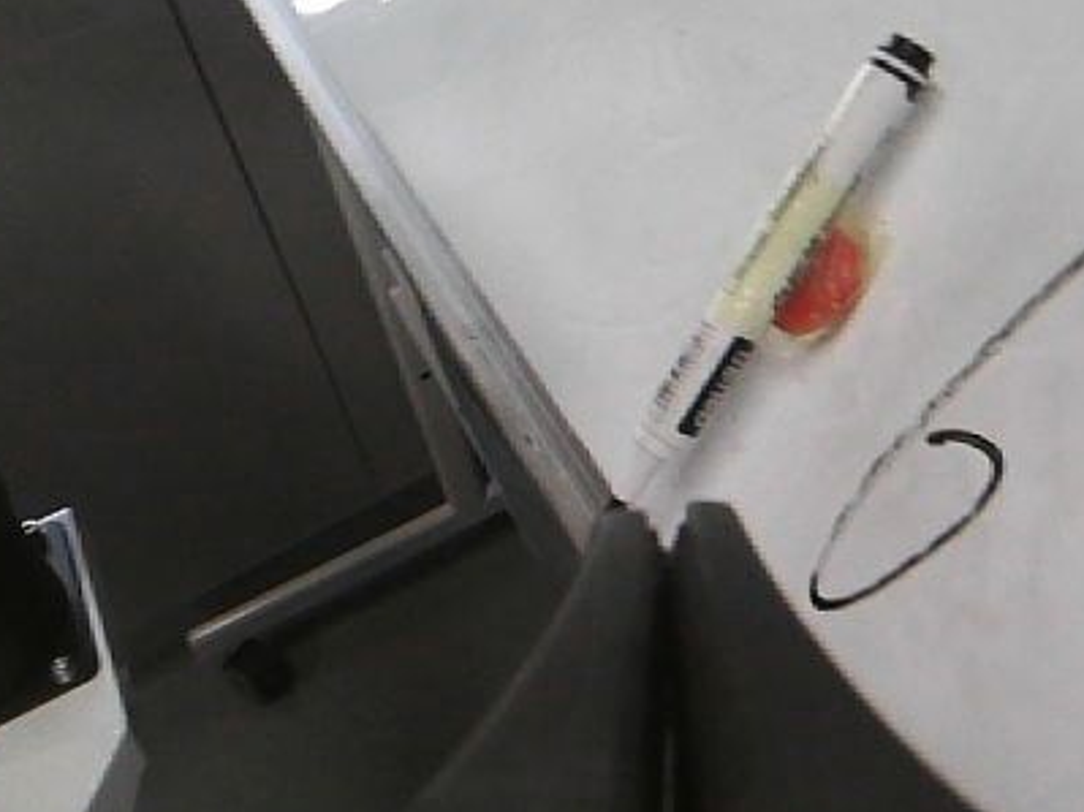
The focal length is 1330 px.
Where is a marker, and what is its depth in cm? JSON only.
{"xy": [878, 101], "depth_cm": 32.2}
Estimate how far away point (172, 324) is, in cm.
114.9
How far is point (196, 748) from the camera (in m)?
1.351
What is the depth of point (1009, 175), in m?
0.312
